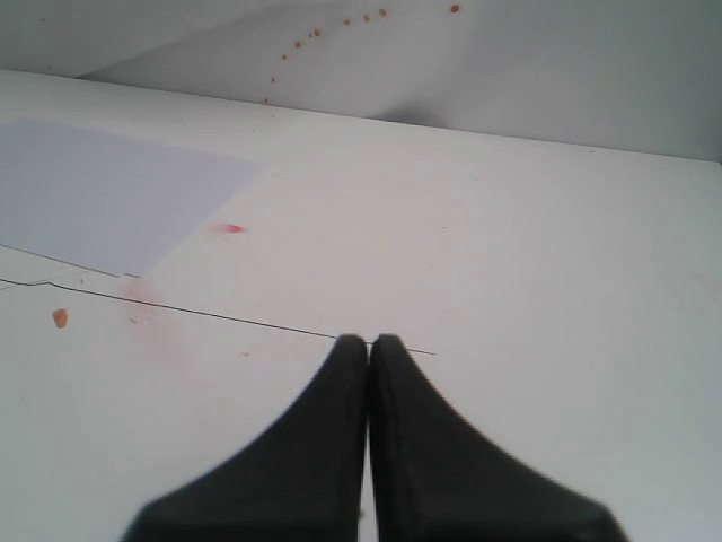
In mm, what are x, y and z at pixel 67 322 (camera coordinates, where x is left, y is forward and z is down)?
(200, 383, 50)

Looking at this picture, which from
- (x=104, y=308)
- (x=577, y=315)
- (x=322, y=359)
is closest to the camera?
(x=322, y=359)

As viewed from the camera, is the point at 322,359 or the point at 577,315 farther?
the point at 577,315

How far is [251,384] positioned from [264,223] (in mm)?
188

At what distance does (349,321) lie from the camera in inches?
15.80

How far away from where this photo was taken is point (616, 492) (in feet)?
1.00

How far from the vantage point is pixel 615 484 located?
12.14 inches

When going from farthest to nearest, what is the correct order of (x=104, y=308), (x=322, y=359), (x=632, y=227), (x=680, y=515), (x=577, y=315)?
(x=632, y=227) > (x=577, y=315) > (x=104, y=308) > (x=322, y=359) > (x=680, y=515)

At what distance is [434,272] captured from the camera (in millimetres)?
456

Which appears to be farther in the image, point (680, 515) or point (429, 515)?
point (680, 515)

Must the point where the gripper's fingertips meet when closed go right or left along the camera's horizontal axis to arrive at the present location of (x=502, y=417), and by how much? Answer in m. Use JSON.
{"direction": "right", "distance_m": 0.085}

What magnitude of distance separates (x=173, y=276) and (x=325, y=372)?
14.22 inches

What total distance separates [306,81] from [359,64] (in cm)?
7.3

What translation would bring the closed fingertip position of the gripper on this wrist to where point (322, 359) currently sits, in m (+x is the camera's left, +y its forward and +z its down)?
(0.027, 0.249, 0.040)

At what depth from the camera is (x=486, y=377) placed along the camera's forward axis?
0.37 metres

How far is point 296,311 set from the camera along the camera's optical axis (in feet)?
1.33

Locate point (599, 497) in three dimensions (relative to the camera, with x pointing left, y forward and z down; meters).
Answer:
(-0.129, 0.301, 0.133)

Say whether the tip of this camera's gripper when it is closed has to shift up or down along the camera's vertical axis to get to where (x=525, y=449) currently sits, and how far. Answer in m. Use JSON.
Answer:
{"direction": "down", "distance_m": 0.082}

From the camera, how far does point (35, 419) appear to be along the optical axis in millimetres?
318

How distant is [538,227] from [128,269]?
36.1 cm

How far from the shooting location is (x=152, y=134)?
63.5cm

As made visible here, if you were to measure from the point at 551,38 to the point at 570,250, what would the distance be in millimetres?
273

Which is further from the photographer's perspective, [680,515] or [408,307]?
[408,307]

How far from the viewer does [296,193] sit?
0.55m

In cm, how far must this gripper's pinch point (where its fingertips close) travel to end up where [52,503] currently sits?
24.1

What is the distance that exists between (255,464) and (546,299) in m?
0.40

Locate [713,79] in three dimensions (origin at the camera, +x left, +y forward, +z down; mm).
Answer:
(-390, 620, -187)
